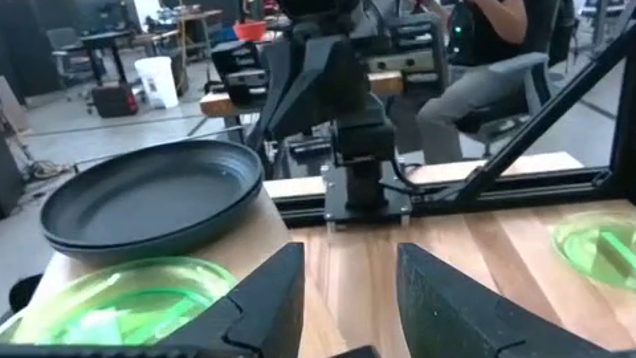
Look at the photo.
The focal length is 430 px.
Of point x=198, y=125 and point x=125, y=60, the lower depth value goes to point x=198, y=125.
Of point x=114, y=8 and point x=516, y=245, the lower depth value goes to point x=516, y=245.
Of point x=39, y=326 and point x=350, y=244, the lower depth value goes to point x=39, y=326.
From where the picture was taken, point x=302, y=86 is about twenty-nine centimetres away.
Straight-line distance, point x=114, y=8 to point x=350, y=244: five hundred fifty-three centimetres.
